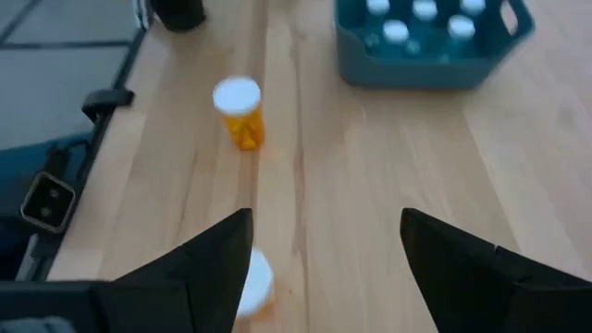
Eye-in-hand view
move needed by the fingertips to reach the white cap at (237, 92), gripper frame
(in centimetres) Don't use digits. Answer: seven centimetres left, then two centimetres up, then twenty centimetres forward
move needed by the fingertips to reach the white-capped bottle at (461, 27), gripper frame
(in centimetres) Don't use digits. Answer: seventeen centimetres right, then nine centimetres up, then twenty-seven centimetres forward
